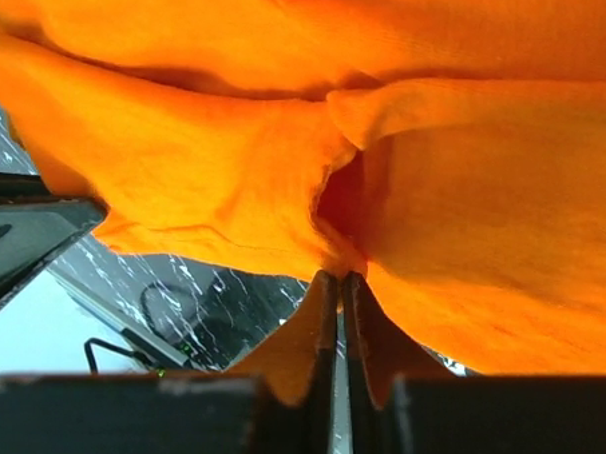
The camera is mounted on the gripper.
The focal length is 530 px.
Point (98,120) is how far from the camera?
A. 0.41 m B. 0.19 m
B. 0.19 m
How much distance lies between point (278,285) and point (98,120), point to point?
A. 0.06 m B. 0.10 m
B. 0.10 m
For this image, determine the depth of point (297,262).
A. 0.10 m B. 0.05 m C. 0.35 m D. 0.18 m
D. 0.18 m
